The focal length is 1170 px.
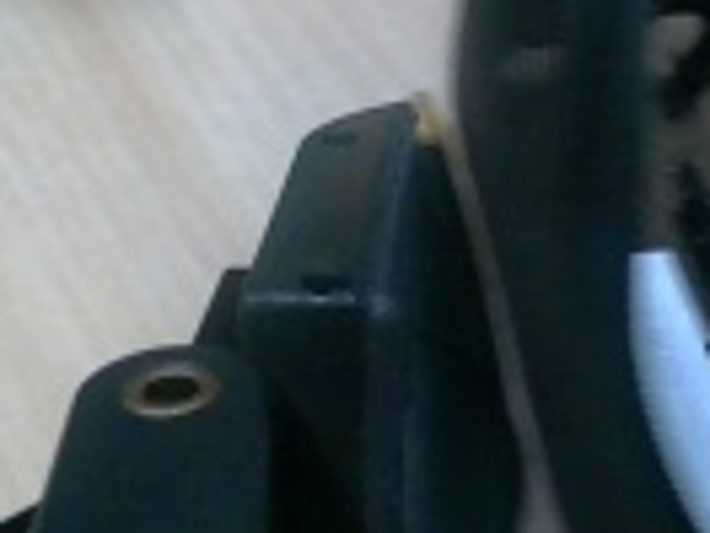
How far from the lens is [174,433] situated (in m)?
0.069

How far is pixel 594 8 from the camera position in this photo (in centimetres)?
16.4

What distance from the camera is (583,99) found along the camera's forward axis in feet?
0.512

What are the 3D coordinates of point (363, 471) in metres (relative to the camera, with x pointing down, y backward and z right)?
(0.013, -0.078, 0.001)

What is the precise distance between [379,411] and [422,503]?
0.375 ft

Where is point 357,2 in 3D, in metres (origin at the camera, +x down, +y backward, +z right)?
(-0.058, -0.254, 0.001)

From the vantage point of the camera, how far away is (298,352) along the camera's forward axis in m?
0.076

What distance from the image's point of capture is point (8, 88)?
0.235 m

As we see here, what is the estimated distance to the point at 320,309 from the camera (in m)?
0.075

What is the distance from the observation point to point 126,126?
23.3 cm

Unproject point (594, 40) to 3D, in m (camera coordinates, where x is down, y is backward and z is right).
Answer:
(-0.032, -0.160, 0.034)

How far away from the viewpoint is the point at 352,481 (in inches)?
3.09

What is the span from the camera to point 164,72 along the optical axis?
24.0cm
